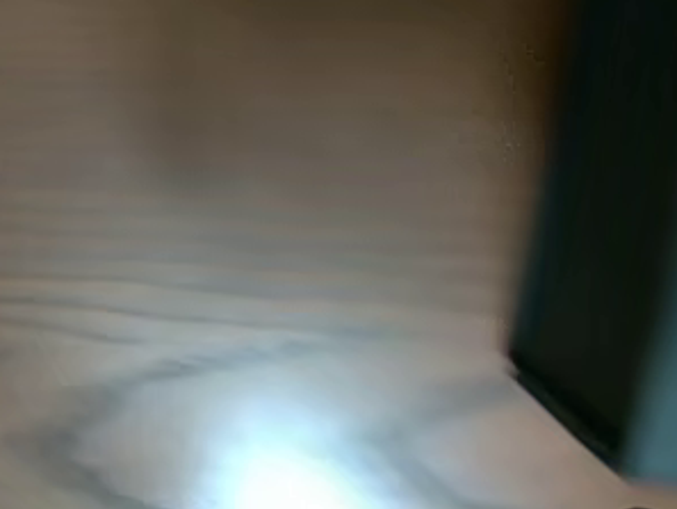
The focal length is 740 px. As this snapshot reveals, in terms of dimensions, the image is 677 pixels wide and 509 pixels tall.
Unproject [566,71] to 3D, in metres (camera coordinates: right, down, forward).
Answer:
(0.066, -0.053, 0.228)

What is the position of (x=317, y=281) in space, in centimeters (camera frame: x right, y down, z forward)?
(-0.7, 0.9, 23.0)

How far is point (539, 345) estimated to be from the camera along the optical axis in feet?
0.75

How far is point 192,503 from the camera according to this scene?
0.24 m

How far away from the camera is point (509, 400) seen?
0.797ft

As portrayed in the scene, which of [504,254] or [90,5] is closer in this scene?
[90,5]

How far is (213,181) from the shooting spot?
22.2cm

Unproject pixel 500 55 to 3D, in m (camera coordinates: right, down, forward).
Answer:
(0.046, -0.058, 0.225)

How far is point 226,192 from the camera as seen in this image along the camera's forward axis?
0.22 m

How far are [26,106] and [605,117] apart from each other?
0.529ft

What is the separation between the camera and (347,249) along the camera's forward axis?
9.04 inches

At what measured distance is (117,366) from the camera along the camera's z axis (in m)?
0.23

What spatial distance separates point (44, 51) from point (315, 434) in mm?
144

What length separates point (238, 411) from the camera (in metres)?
0.23

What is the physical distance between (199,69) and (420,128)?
6.8 cm

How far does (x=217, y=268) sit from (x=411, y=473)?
0.304 feet

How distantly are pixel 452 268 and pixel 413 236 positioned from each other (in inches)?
0.62

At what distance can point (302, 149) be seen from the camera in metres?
0.22

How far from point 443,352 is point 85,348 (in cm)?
11.3

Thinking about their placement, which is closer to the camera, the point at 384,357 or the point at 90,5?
the point at 90,5
